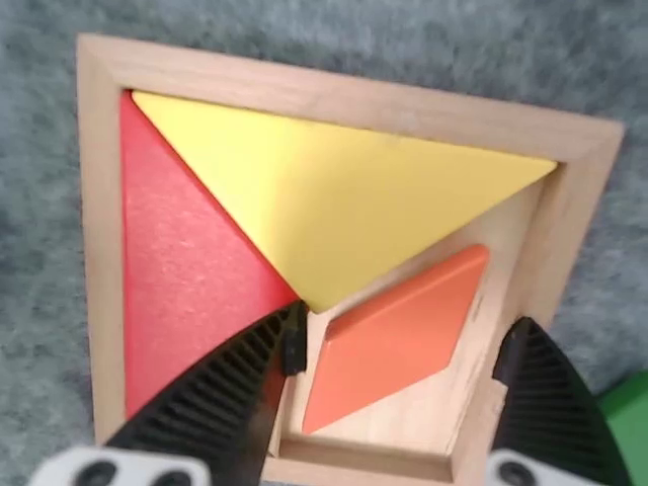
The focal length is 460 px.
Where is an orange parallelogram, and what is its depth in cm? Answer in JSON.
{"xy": [394, 334], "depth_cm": 12.3}
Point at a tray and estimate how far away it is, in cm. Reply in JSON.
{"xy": [96, 203], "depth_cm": 11.2}
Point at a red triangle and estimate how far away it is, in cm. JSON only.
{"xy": [182, 285], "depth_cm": 11.9}
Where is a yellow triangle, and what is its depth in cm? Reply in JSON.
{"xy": [334, 214], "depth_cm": 11.0}
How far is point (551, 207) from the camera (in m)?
0.109
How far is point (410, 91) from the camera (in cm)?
10.1
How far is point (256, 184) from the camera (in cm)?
10.8
